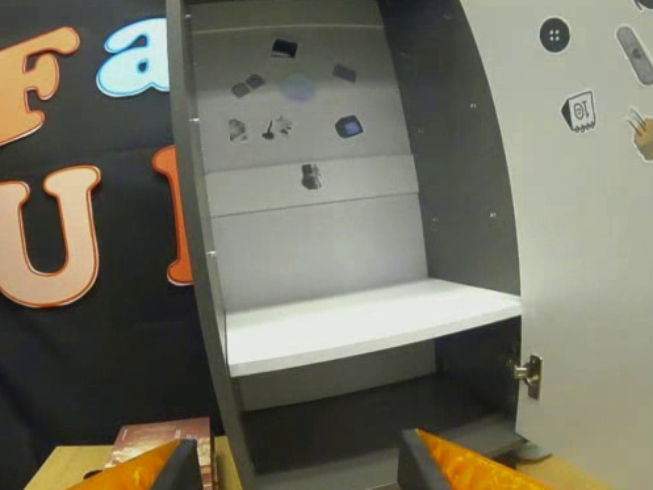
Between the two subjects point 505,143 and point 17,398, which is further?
point 17,398

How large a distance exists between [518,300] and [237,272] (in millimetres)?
421

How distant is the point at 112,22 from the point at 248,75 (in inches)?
18.61

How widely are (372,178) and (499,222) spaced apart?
0.267 metres

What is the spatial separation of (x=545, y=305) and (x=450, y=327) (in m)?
0.114

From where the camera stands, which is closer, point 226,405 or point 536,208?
point 226,405

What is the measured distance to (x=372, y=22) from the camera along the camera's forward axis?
723 millimetres

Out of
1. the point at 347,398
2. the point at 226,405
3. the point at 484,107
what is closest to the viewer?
the point at 226,405

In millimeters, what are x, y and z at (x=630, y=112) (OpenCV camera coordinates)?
(258, -128, 273)

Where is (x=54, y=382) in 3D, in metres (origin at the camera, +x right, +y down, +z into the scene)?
(-0.594, 0.344, 0.750)

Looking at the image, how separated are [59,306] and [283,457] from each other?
23.25 inches

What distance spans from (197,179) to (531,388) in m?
0.452

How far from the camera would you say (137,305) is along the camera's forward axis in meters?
0.790

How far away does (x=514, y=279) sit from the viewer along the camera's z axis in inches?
19.73

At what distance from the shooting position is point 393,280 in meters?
0.729

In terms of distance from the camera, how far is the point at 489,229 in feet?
1.790

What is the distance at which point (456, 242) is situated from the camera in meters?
0.633

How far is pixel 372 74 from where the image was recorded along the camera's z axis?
72.5 cm

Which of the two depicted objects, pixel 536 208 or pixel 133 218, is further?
pixel 133 218

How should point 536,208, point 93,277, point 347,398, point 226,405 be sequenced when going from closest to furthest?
point 226,405
point 536,208
point 347,398
point 93,277

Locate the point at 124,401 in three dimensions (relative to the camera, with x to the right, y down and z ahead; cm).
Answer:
(-43.3, 38.3, 78.6)

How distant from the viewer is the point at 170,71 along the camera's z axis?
1.132ft

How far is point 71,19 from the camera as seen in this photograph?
755mm
